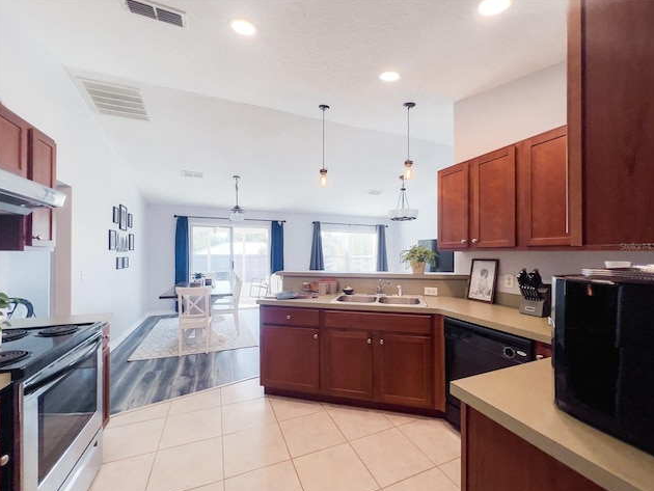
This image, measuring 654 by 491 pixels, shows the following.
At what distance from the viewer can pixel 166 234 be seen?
6601 millimetres

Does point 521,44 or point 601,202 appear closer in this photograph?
point 601,202

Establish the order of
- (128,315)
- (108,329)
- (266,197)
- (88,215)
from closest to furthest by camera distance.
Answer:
(108,329) < (88,215) < (128,315) < (266,197)

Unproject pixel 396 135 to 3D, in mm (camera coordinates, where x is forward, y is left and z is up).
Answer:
(4049, -980, 1565)

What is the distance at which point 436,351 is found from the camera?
2.19m

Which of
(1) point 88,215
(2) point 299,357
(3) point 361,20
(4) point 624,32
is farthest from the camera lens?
(1) point 88,215

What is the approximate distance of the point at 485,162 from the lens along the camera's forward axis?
226 centimetres

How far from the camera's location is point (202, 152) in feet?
13.9

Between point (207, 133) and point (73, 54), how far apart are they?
1595 millimetres

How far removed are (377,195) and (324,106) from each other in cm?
409

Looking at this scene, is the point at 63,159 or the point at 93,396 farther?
the point at 63,159

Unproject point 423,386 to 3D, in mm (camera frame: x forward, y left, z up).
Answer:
(2237, -754, -1109)

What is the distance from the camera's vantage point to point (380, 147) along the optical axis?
174 inches

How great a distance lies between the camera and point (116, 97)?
2.94m

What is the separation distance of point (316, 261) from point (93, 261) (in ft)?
16.6

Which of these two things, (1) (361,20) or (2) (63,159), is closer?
(1) (361,20)

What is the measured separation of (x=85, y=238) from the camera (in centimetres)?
305

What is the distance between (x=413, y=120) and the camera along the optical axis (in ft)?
10.2

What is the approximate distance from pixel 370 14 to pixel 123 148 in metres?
4.06

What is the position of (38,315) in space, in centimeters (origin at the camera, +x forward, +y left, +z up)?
(251, 254, -61)

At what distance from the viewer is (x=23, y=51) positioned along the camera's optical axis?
195 cm

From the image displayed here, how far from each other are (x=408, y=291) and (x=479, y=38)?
2.07 m

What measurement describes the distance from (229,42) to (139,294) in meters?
5.37
